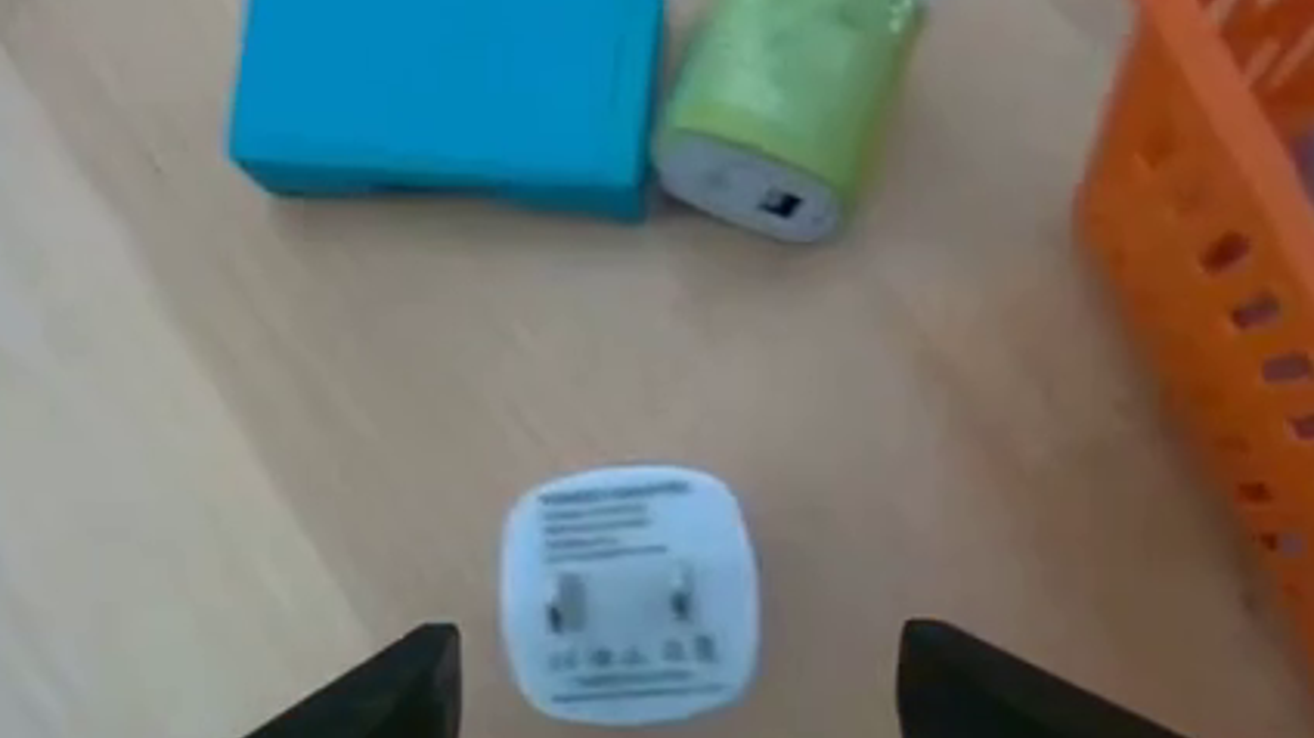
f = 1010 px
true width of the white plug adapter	0.030 m
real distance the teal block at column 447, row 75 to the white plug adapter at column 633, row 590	0.081 m
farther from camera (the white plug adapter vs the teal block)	the teal block
